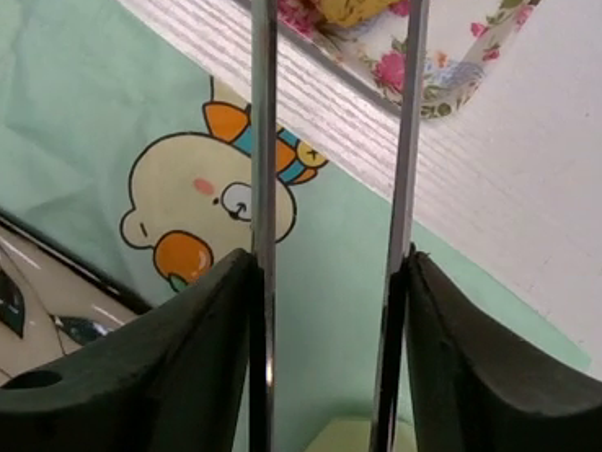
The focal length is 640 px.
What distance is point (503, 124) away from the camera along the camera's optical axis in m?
0.29

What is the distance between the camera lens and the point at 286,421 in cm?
30.2

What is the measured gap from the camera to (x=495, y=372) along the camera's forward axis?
0.257ft

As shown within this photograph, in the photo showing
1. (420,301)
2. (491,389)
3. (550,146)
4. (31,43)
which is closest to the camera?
(491,389)

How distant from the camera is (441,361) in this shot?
0.287 feet

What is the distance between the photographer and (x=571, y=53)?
0.29m

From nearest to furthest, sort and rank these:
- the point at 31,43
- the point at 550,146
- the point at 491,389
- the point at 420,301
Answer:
the point at 491,389 → the point at 420,301 → the point at 31,43 → the point at 550,146

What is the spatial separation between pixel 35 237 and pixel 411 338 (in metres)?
0.19

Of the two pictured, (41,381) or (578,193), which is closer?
(41,381)

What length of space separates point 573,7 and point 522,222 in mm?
105

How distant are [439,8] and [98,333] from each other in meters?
0.20

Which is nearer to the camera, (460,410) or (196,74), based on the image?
(460,410)

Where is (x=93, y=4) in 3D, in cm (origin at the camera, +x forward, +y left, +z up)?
(27.3, 8.7, 9.4)

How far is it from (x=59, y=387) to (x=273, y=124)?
0.22 m

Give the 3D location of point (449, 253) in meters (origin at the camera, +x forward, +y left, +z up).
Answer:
(0.297, -0.070, -0.013)

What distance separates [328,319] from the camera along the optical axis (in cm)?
29.7

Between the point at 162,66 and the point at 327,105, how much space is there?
73 millimetres

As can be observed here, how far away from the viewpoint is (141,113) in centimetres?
28.0

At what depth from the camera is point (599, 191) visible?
299mm

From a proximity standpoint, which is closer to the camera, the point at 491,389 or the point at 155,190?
the point at 491,389

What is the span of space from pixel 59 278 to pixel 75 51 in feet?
0.31

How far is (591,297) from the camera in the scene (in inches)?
12.02

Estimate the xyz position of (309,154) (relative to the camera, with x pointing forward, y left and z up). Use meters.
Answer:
(0.286, -0.004, 0.032)
